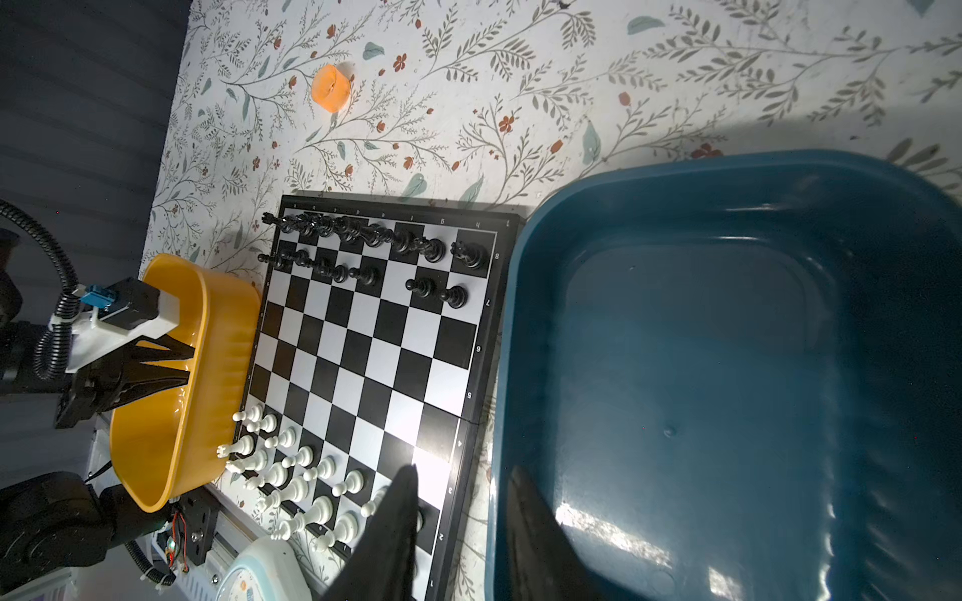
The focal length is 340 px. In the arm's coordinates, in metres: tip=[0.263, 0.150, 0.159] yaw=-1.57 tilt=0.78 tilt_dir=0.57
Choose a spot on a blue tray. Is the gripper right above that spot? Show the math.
Blue tray: at (729, 420)
Where the gripper would land: (565, 409)
Error right in the picture ≈ 0.087 m
Error up in the picture ≈ 0.000 m
Picture right, in the arm's axes = (cos(yaw), sin(yaw)) = (cos(-1.57), sin(-1.57)) = (0.001, -1.000)
Picture up, in the arm's axes = (-sin(yaw), cos(yaw)) = (1.000, 0.001)
Move = error right · picture right + error up · picture up = 0.087 · (0.001, -1.000) + 0.000 · (1.000, 0.001) = (0.000, -0.087) m
Target = tip + move = (0.263, 0.150) + (0.000, -0.087) = (0.263, 0.063) m
Distance to move = √(0.000² + (-0.087)²) = 0.087 m
Lined up (within 0.02 m)? 0.087 ≥ 0.02, so no
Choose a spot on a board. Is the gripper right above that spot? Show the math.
Board: at (369, 372)
Where the gripper would land: (565, 409)
Error right in the picture ≈ -0.160 m
Error up in the picture ≈ 0.019 m
Picture right, in the arm's axes = (cos(yaw), sin(yaw)) = (cos(-1.57), sin(-1.57)) = (0.001, -1.000)
Picture up, in the arm's axes = (-sin(yaw), cos(yaw)) = (1.000, 0.001)
Move = error right · picture right + error up · picture up = -0.160 · (0.001, -1.000) + 0.019 · (1.000, 0.001) = (0.019, 0.160) m
Target = tip + move = (0.263, 0.150) + (0.019, 0.160) = (0.282, 0.310) m
Distance to move = √(0.019² + 0.160²) = 0.161 m
Lined up (within 0.02 m)? 0.161 ≥ 0.02, so no
